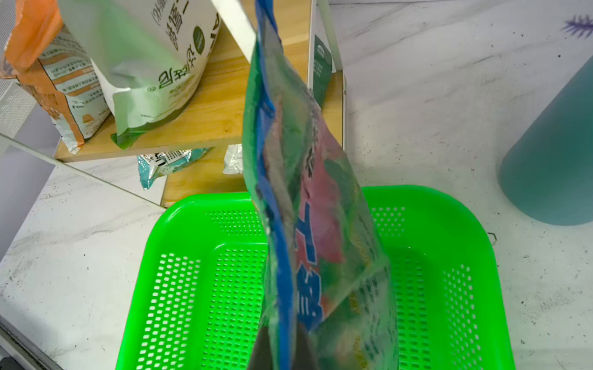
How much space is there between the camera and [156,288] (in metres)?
0.36

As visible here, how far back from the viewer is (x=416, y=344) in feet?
1.11

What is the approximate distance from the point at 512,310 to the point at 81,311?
24.12 inches

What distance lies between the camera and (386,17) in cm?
50.7

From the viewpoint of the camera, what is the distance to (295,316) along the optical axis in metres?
0.07

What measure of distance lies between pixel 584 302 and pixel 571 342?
0.04 metres

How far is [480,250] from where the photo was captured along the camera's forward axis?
268 millimetres

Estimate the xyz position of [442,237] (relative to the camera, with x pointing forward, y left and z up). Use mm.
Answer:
(314, -148, -49)

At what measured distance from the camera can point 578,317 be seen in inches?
12.26

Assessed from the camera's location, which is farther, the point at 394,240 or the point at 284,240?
the point at 394,240

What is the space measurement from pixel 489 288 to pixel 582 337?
0.14 meters

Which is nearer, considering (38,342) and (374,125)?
(374,125)

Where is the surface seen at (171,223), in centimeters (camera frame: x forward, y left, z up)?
(36.7, 16.0, -4.5)

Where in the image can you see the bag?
(313, 208)

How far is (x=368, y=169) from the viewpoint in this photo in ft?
1.39

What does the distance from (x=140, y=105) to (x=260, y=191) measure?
0.633 feet

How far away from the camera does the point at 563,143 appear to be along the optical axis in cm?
25.2
